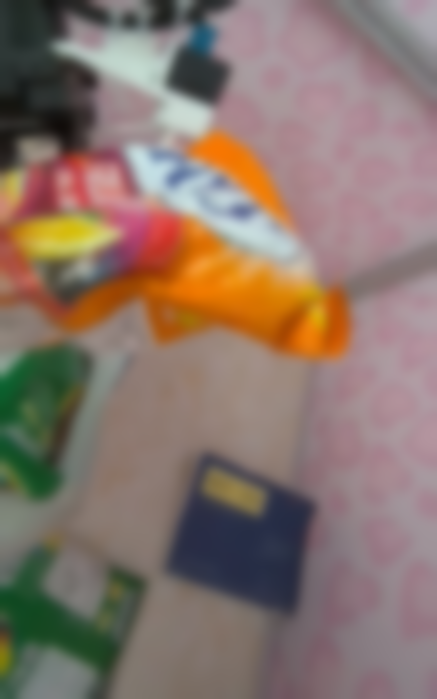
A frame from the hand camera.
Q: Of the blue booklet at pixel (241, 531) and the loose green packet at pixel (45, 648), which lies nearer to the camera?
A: The loose green packet
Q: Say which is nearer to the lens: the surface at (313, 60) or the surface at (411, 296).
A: The surface at (313, 60)
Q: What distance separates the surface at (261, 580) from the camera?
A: 58.1 centimetres
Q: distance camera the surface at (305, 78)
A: 49.8 centimetres
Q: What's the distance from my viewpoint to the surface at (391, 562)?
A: 54.1 centimetres
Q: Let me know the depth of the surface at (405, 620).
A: 50.6 centimetres
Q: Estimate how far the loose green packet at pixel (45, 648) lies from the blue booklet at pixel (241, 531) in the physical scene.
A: 23.3 centimetres
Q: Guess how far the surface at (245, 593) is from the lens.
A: 56.6 centimetres
